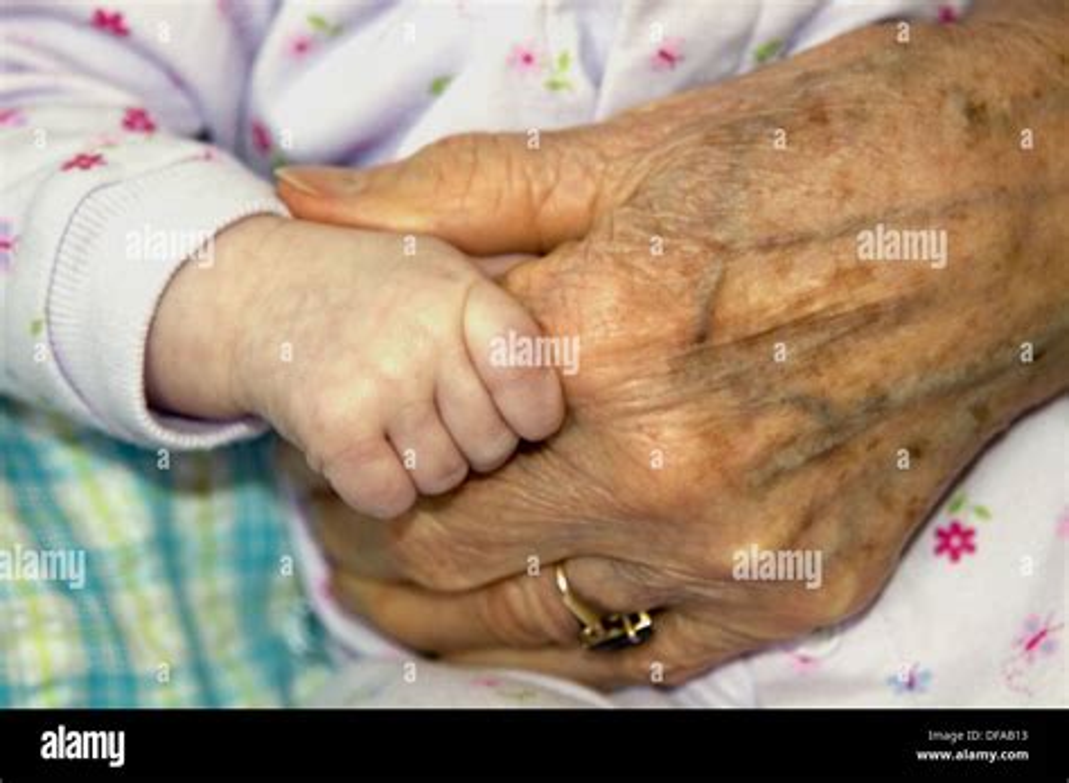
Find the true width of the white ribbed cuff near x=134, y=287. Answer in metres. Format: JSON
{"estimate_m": 0.046}

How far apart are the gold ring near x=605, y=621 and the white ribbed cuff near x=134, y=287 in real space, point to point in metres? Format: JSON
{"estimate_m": 0.100}

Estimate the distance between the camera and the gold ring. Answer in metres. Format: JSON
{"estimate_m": 0.418}

